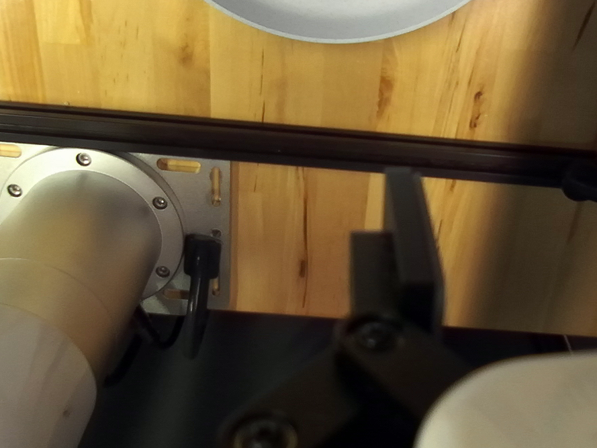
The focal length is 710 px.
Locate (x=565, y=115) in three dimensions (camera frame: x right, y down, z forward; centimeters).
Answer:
(16.9, -6.8, 44.1)

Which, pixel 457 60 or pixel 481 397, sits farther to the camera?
pixel 457 60

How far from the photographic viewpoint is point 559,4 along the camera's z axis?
407 millimetres

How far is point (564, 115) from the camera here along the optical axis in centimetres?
44.1

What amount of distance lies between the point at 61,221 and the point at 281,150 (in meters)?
0.137

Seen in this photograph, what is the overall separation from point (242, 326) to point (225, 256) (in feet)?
0.568

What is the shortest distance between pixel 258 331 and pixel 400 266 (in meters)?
0.562

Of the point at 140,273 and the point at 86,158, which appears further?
the point at 86,158

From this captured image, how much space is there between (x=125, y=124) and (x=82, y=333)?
154mm

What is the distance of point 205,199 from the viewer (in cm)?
48.9

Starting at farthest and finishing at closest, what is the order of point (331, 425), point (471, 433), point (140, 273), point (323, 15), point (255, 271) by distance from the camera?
point (255, 271) → point (140, 273) → point (323, 15) → point (331, 425) → point (471, 433)

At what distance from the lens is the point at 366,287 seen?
12.0 cm

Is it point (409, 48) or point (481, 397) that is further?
point (409, 48)

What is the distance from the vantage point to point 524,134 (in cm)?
44.9

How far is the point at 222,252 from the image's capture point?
1.680ft

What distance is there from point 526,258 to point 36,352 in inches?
12.72

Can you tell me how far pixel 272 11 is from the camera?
1.340 feet

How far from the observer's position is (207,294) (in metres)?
0.532

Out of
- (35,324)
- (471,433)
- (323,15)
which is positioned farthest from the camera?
(323,15)

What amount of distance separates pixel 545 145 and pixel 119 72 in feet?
0.900

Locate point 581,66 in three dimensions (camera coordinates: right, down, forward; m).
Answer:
(0.173, -0.096, 0.425)

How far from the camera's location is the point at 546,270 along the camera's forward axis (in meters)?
0.497

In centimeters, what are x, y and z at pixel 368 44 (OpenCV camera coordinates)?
(4.2, -10.8, 42.7)
